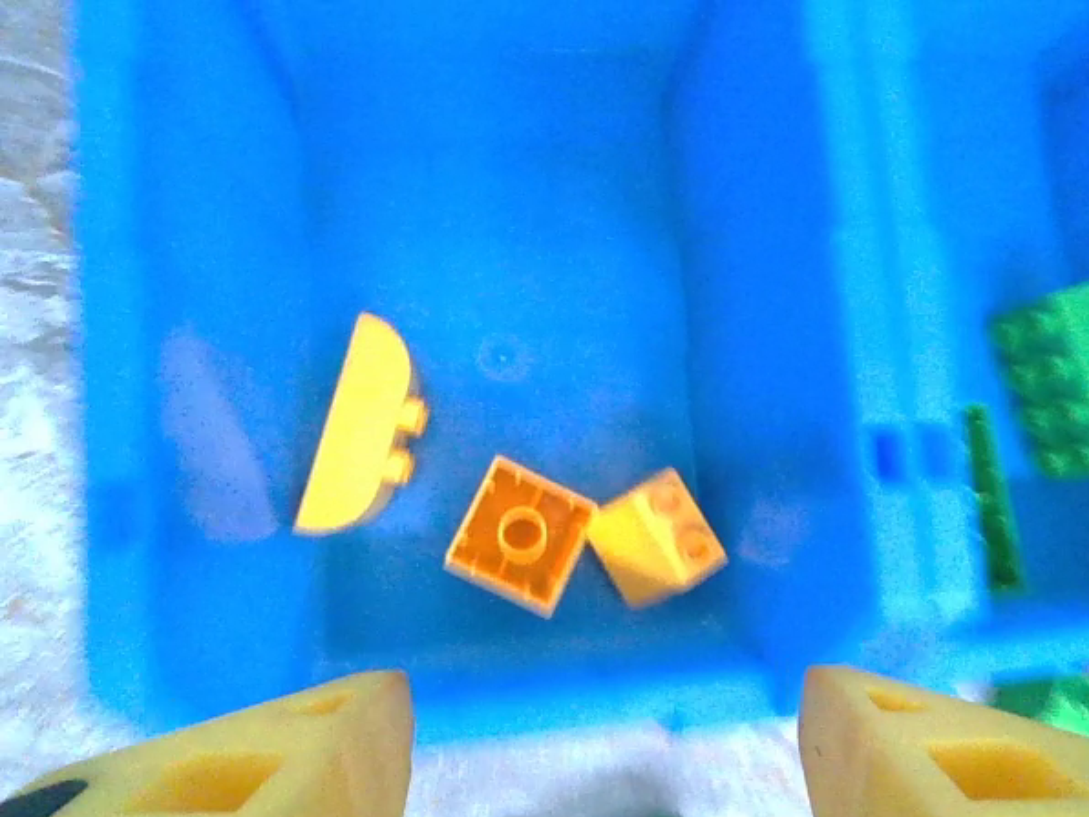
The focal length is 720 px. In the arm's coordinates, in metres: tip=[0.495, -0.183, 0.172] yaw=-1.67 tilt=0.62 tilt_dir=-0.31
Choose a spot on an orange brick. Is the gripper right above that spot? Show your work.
Orange brick: pixel (518, 543)
Spot straight below the gripper: (538, 615)
Offset right in the image ≈ -0.008 m
Offset up in the image ≈ 0.022 m
Image right, in the arm's axes = (cos(yaw), sin(yaw)) = (cos(-1.67), sin(-1.67)) = (-0.099, -0.995)
Image up, in the arm's axes = (-sin(yaw), cos(yaw)) = (0.995, -0.099)
Move = offset right * image right + offset up * image up = -0.008 * (-0.099, -0.995) + 0.022 * (0.995, -0.099) = (0.023, 0.006) m
Target = tip + move = (0.495, -0.183) + (0.023, 0.006) = (0.518, -0.177) m
Length of the move = sqrt(0.023^2 + 0.006^2) = 0.024 m
Lined up (within 0.02 m)? 0.024 >= 0.02, so no
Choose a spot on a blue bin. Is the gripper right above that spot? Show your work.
Blue bin: pixel (713, 238)
Spot straight below the gripper: (538, 615)
Offset right in the image ≈ 0.049 m
Offset up in the image ≈ 0.115 m
Image right, in the arm's axes = (cos(yaw), sin(yaw)) = (cos(-1.67), sin(-1.67)) = (-0.099, -0.995)
Image up, in the arm's axes = (-sin(yaw), cos(yaw)) = (0.995, -0.099)
Move = offset right * image right + offset up * image up = 0.049 * (-0.099, -0.995) + 0.115 * (0.995, -0.099) = (0.110, -0.060) m
Target = tip + move = (0.495, -0.183) + (0.110, -0.060) = (0.605, -0.243) m
Length of the move = sqrt(0.110^2 + (-0.060)^2) = 0.125 m
Lined up (within 0.02 m)? 0.125 >= 0.02, so no
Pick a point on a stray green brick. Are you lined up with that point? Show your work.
Stray green brick: pixel (1073, 382)
Spot straight below the gripper: (538, 615)
Offset right in the image ≈ 0.176 m
Offset up in the image ≈ 0.077 m
Image right, in the arm's axes = (cos(yaw), sin(yaw)) = (cos(-1.67), sin(-1.67)) = (-0.099, -0.995)
Image up, in the arm's axes = (-sin(yaw), cos(yaw)) = (0.995, -0.099)
Move = offset right * image right + offset up * image up = 0.176 * (-0.099, -0.995) + 0.077 * (0.995, -0.099) = (0.059, -0.183) m
Target = tip + move = (0.495, -0.183) + (0.059, -0.183) = (0.554, -0.366) m
Length of the move = sqrt(0.059^2 + (-0.183)^2) = 0.192 m
Lined up (within 0.02 m)? 0.192 >= 0.02, so no
